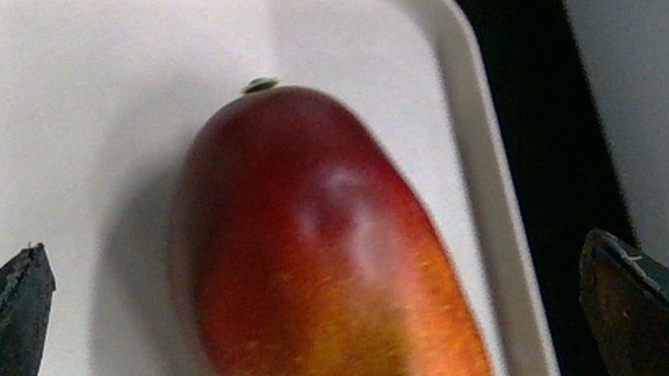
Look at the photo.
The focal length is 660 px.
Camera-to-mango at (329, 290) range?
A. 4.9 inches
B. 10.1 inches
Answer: A
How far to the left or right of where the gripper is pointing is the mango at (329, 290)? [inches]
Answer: right 0.2 inches
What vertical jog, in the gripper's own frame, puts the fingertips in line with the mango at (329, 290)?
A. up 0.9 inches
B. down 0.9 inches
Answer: B
